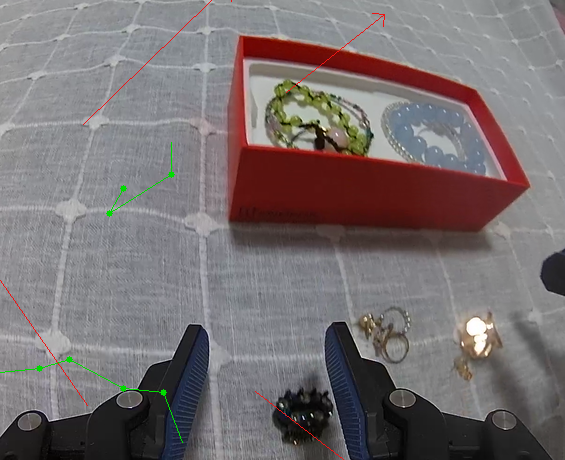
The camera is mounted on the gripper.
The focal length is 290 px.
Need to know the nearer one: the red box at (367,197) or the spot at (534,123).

red box at (367,197)

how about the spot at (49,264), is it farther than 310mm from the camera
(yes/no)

no

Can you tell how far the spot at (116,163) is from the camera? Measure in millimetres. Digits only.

177

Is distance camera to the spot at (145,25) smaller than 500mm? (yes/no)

yes

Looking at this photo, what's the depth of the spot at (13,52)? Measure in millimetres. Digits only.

219

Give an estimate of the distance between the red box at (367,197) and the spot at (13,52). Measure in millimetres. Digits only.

338

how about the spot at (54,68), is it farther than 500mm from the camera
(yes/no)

no

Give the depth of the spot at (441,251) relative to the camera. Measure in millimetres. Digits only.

200

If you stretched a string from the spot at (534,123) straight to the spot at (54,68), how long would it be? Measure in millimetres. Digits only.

530

